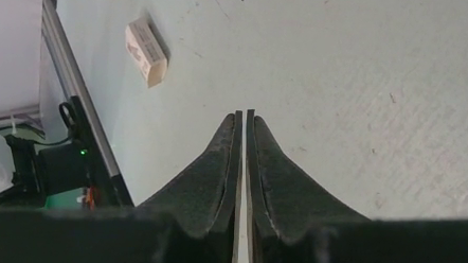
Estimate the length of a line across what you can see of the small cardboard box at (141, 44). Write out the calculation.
Real size ≈ 6.0 cm
Endpoints: (131, 23), (160, 81)
Size in the image = √((160 - 131)² + (81 - 23)²) = 65 px
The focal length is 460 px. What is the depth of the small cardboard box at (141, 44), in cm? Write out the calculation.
Depth = focal length · real size / size in the image = 460 · 6.0 / 65 = 42.5 cm
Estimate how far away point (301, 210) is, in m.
0.07
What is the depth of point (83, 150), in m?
0.61
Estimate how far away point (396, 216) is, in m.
0.21
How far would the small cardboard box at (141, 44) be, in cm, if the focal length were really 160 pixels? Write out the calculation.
Depth = focal length · real size / size in the image = 160 · 6.0 / 65 = 14.8 cm
